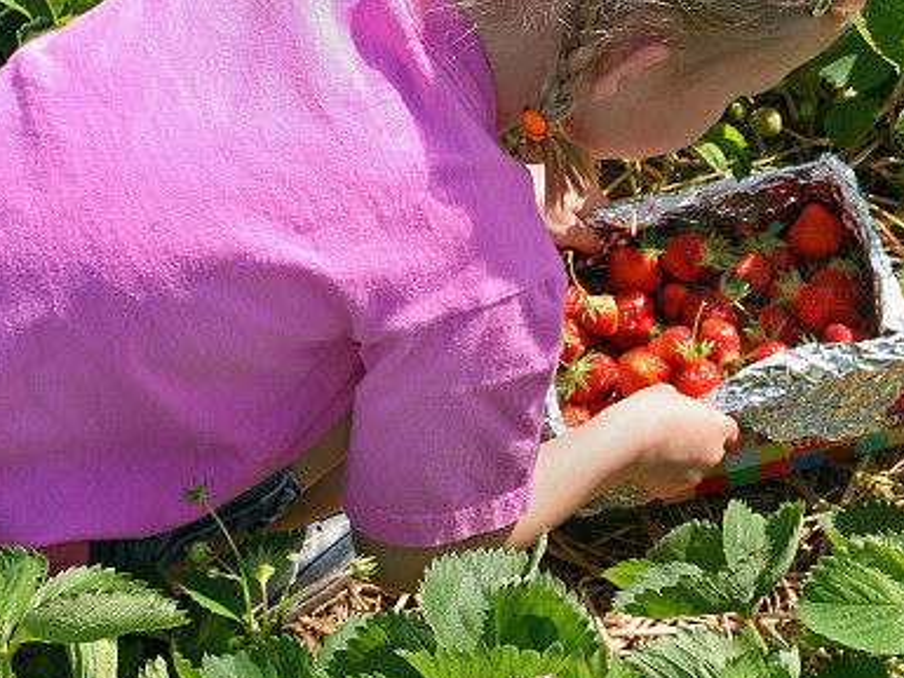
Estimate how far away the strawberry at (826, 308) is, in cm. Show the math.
Opposite edges: (794, 308), (856, 308)
True size ≈ 8.5 cm
Size in the image = 856 - 794 = 62 px
Focal length ≈ 1680 px
Depth = focal length * true size / size in the image = 1680 * 8.5 / 62 = 230.3 cm
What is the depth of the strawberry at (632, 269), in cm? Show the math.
Opposite edges: (607, 274), (665, 275)
True size ≈ 8.2 cm
Size in the image = sqrt((665 - 607)^2 + (275 - 274)^2) = 58 px
Depth = focal length * true size / size in the image = 1680 * 8.2 / 58 = 237.5 cm
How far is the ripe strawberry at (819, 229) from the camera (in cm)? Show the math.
Opposite edges: (815, 202), (815, 263)
True size ≈ 8.6 cm
Size in the image = 263 - 202 = 61 px
Depth = focal length * true size / size in the image = 1680 * 8.6 / 61 = 236.9 cm
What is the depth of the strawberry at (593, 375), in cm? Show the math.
Opposite edges: (561, 374), (618, 374)
True size ≈ 7.6 cm
Size in the image = 618 - 561 = 57 px
Depth = focal length * true size / size in the image = 1680 * 7.6 / 57 = 224.0 cm
